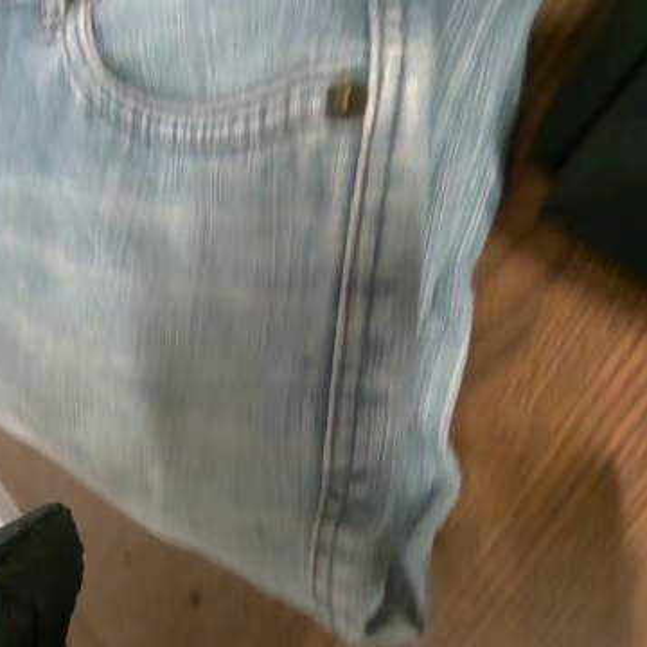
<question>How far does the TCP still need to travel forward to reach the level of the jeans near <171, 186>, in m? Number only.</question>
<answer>0.076</answer>
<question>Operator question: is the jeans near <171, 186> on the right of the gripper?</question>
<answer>no</answer>
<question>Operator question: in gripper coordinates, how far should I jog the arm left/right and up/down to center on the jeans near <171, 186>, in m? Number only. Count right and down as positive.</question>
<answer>-0.047, -0.041</answer>
